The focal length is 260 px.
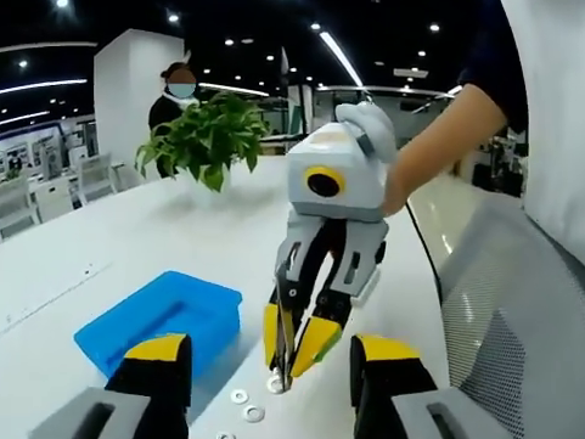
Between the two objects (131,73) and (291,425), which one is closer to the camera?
(291,425)

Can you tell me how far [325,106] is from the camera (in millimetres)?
5565

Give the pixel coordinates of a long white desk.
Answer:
(45, 271)

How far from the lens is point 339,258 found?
0.195 m

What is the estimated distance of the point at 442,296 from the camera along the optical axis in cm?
33.9

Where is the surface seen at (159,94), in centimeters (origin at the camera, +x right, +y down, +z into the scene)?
(-176.0, -172.1, 285.0)

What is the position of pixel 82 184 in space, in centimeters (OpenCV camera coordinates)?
(-219.5, -38.4, 201.5)

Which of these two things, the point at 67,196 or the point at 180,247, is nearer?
the point at 180,247

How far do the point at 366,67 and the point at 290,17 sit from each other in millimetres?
2407

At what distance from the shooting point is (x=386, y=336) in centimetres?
26.9

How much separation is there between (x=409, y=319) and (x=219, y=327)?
0.234 meters

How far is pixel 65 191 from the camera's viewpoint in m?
1.773

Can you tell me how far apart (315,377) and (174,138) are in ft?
2.172

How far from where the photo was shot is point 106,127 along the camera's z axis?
269.7 centimetres

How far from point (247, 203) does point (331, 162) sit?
0.620 meters

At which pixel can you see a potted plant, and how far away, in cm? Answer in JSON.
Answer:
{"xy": [203, 142], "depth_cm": 58.0}

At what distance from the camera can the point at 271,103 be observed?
5537 millimetres

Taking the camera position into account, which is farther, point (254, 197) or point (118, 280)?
point (254, 197)

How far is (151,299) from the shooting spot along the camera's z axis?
0.905 ft
